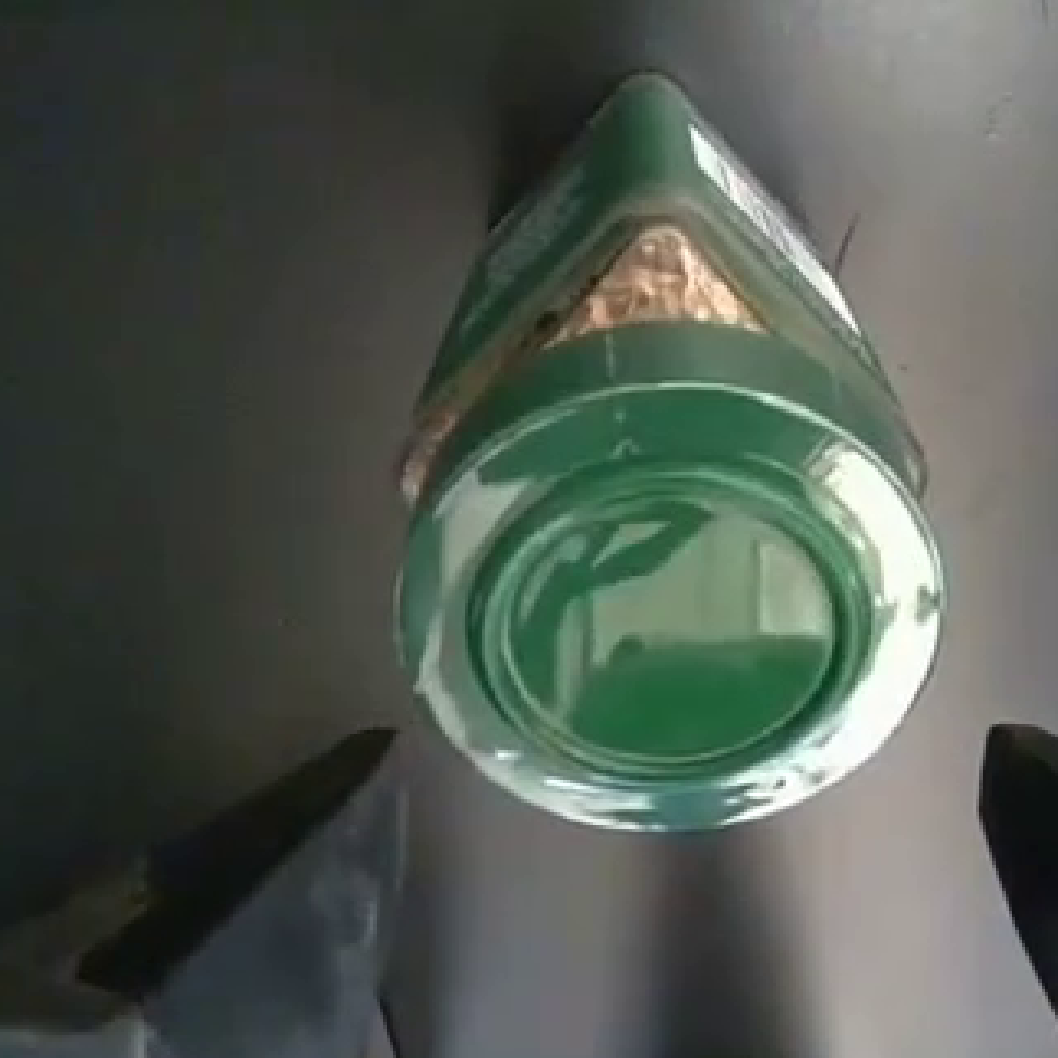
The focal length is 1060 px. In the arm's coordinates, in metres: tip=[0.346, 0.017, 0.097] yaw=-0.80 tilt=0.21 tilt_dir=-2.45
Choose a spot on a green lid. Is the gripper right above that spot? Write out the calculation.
Green lid: pixel (666, 614)
Going straight down, the gripper lands at: (677, 410)
Gap right in the picture ≈ -0.005 m
Gap up in the picture ≈ 0.026 m, after correcting for the viewing angle (in raw pixels, the point is below the landing spot)
Picture right, in the arm's axes = (cos(yaw), sin(yaw)) = (cos(-0.80), sin(-0.80)) = (0.697, -0.717)
Picture up, in the arm's axes = (-sin(yaw), cos(yaw)) = (0.717, 0.697)
Move = gap right * picture right + gap up * picture up = -0.005 * (0.697, -0.717) + 0.026 * (0.717, 0.697) = (0.015, 0.022) m
Target = tip + move = (0.346, 0.017) + (0.015, 0.022) = (0.361, 0.039) m
Length of the move = sqrt(0.015^2 + 0.022^2) = 0.027 m
Lined up (within 0.02 m)? 0.027 >= 0.02, so no
